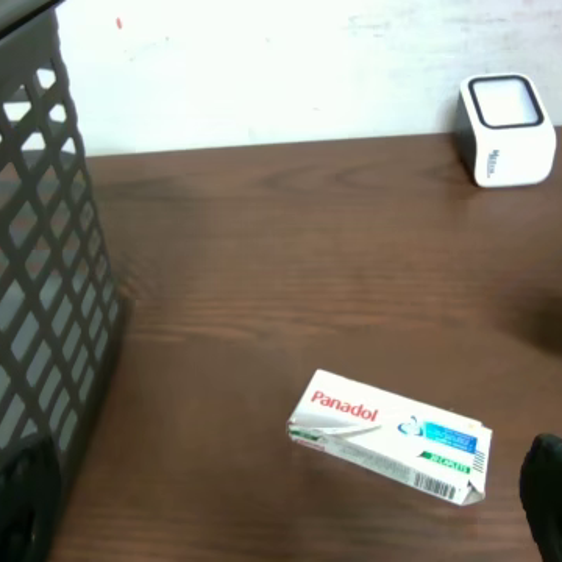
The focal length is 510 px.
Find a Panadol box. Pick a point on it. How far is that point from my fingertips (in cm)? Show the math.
Where the fingertips would meet: pixel (287, 461), depth ≈ 9.5 cm
Panadol box: pixel (391, 434), depth ≈ 33.5 cm
Forward = object depth - fingertip depth = 33.5 - 9.5 = 24.0 cm
Right of the fingertips ≈ 6.6 cm
Down from the fingertips ≈ 6.7 cm
Straight-line distance = √(forward² + right² + down²) = √(24.0² + 6.6² + 6.7²) = 25.8 cm
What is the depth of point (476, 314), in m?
0.441
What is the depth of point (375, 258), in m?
0.504
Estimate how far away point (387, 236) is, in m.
0.528
